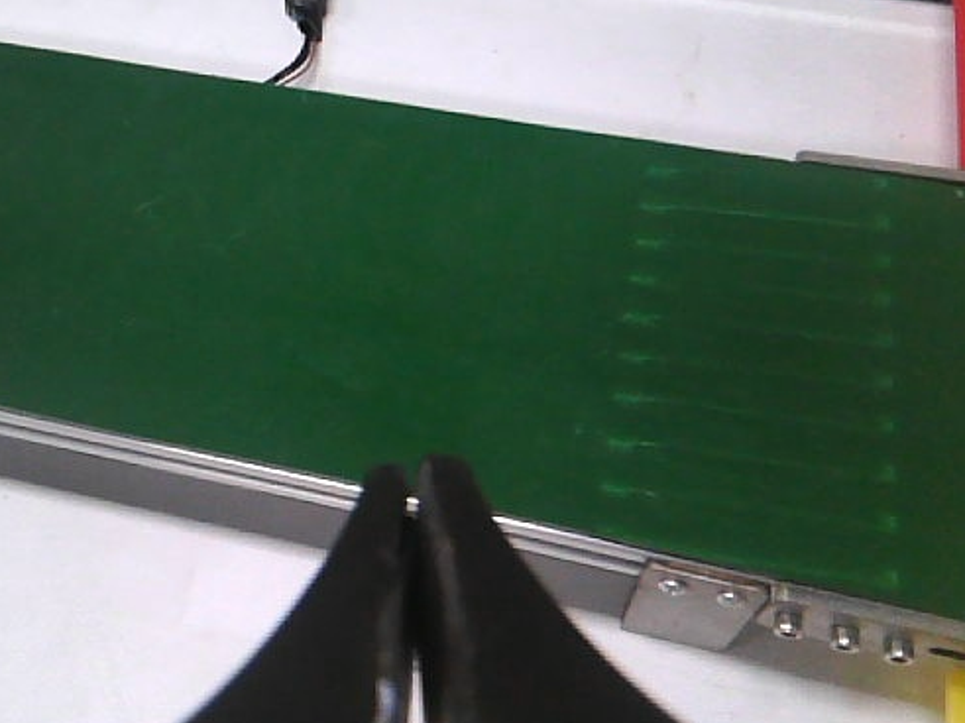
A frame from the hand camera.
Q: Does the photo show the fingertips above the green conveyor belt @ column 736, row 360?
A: no
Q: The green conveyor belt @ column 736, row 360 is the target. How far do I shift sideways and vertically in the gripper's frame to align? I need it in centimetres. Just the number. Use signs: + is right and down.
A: (9.5, 5.8)
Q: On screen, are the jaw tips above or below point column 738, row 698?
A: above
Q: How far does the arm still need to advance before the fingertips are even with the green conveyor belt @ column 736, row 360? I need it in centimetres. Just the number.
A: 17.2
